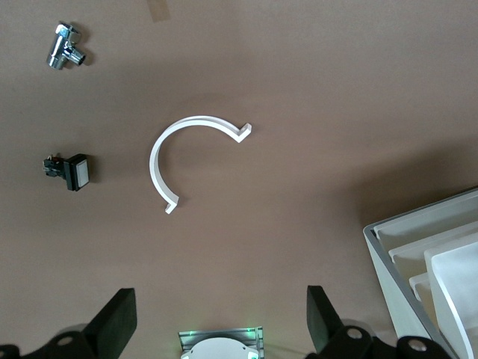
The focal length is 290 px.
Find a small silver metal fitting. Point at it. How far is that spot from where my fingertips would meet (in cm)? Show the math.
Where the fingertips would meet: at (223, 292), depth ≈ 16.4 cm
Small silver metal fitting: at (63, 45), depth ≈ 36.5 cm
Ahead = object depth − fingertip depth = 36.5 − 16.4 = 20.1 cm
Right of the fingertips ≈ -21.5 cm
Down from the fingertips ≈ -23.6 cm
Straight-line distance = √(ahead² + right² + down²) = √(20.1² + (-21.5)² + (-23.6)²) = 37.7 cm
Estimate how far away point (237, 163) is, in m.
0.463
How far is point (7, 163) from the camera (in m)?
0.452
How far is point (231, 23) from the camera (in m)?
0.369
